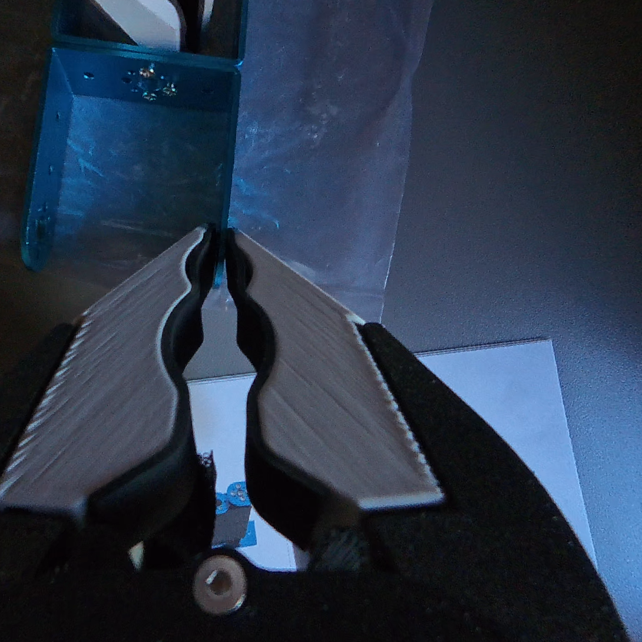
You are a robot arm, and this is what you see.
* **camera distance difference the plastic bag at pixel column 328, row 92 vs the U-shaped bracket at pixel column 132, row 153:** 0.9 inches.
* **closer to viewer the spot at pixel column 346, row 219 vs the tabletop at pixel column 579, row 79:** The spot at pixel column 346, row 219.
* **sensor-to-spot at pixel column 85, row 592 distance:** 2.0 inches.
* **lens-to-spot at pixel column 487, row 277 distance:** 7.1 inches.
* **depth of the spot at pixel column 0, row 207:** 5.1 inches.
